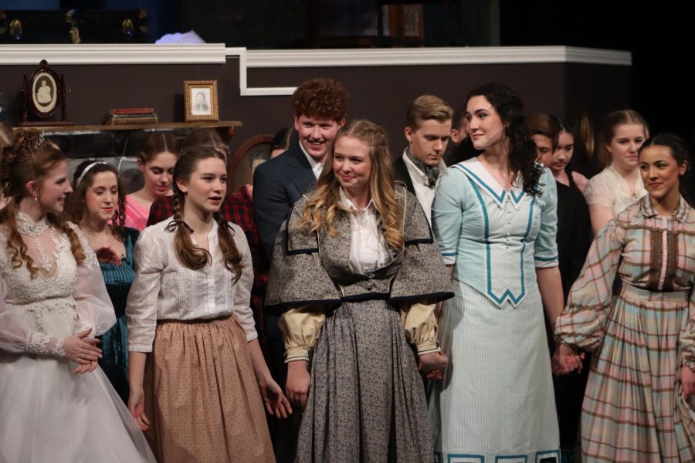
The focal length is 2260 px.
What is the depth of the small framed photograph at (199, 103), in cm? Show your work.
Endpoints: (201, 80), (201, 121)
Actual size ~ 25.1 cm
Apparent size = 121 - 80 = 41 px
Distance from the camera = focal length * actual size / apparent size = 2260 * 25.1 / 41 = 1383.6 cm
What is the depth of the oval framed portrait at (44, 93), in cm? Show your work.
Endpoints: (43, 60), (44, 120)
Actual size ~ 34.0 cm
Apparent size = sqrt((44 - 43)**2 + (120 - 60)**2) = 60 px
Distance from the camera = focal length * actual size / apparent size = 2260 * 34.0 / 60 = 1280.7 cm
